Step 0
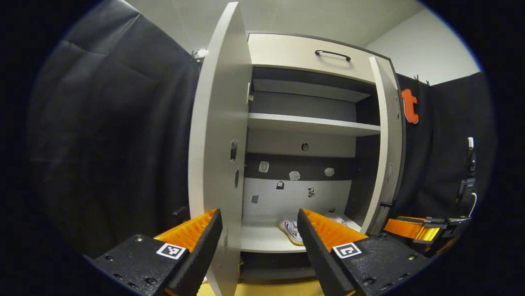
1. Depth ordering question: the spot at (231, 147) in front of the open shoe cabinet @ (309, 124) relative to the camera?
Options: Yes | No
Yes
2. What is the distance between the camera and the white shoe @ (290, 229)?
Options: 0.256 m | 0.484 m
0.484 m
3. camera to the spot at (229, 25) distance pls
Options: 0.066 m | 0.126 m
0.126 m
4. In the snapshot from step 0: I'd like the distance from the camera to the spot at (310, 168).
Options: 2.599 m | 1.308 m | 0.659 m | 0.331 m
0.659 m
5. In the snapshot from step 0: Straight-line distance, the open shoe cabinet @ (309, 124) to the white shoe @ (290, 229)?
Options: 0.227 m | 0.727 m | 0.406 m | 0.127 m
0.406 m
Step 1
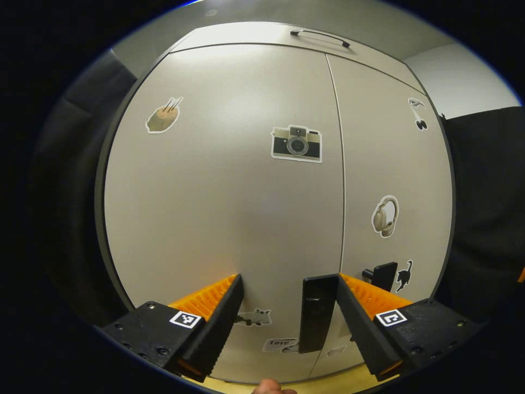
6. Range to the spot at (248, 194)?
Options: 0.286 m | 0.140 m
0.140 m
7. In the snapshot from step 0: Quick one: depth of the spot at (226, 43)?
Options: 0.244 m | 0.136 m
0.136 m
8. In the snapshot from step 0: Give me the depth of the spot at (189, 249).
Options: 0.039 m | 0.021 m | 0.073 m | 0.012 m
0.073 m
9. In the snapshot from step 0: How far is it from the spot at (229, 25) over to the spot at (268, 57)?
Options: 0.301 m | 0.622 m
0.301 m
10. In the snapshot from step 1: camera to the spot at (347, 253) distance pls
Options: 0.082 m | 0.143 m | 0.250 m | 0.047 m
0.143 m
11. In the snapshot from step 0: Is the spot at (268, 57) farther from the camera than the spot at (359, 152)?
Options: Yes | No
No
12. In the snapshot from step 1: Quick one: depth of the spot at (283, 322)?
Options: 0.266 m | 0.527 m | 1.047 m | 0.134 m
0.134 m
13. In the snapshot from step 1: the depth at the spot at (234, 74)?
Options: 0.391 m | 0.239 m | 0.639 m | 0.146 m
0.146 m
